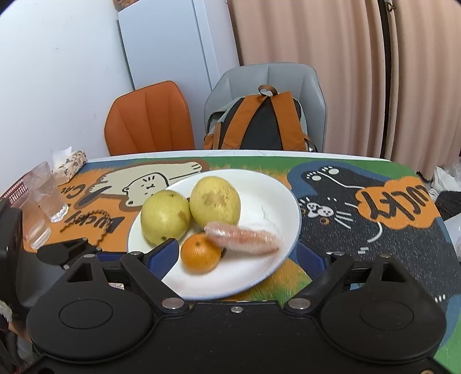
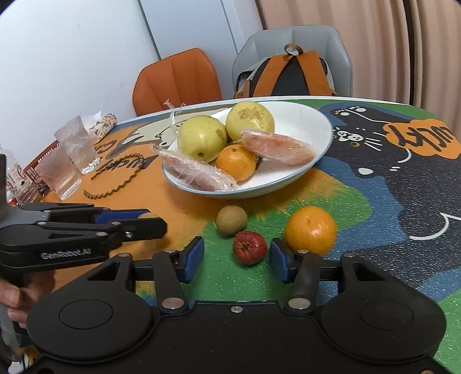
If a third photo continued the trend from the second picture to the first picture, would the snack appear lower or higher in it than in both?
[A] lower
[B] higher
[A] lower
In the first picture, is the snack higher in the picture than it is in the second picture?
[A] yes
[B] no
[B] no
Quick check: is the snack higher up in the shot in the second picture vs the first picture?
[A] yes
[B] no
[A] yes
